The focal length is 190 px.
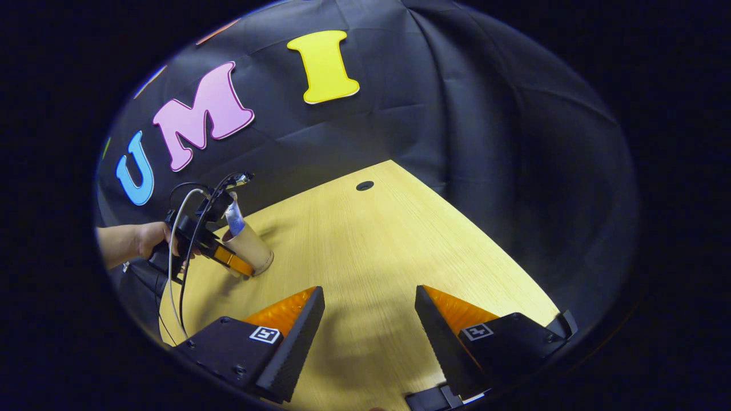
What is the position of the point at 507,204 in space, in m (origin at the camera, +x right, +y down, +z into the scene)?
(0.506, -0.026, 0.515)

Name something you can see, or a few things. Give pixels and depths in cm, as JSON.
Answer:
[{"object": "pale wooden desktop", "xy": [370, 256], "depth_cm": 31.1}]

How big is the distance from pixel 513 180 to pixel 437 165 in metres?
0.29

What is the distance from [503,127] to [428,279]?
21.16 inches

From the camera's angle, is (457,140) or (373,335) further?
(457,140)

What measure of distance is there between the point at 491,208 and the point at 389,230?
459 mm

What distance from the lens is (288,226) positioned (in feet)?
1.57

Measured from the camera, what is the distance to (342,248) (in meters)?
0.35

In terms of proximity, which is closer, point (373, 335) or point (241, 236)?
point (373, 335)

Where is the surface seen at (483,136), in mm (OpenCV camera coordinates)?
(359, -258, 437)

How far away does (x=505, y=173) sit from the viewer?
46.2cm

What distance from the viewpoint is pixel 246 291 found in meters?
0.30

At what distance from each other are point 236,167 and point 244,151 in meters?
0.07

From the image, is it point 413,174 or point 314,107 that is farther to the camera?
point 413,174

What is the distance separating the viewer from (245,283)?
319mm

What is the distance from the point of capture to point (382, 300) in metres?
0.23

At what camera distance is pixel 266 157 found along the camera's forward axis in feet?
1.65

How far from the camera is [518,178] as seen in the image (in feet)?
1.46
